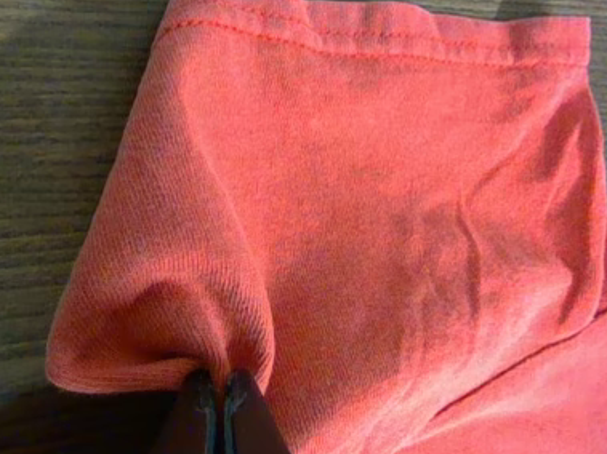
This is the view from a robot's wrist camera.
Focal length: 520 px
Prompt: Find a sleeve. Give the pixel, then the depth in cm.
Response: 385,229, 15.8 cm

